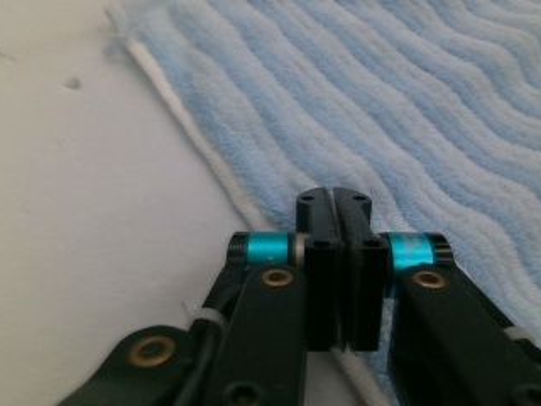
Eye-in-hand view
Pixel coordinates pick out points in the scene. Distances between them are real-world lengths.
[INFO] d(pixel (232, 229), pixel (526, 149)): 113 millimeters
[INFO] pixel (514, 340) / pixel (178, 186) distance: 97 millimeters
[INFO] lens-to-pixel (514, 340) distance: 59 millimeters
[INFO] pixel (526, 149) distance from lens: 132 millimeters
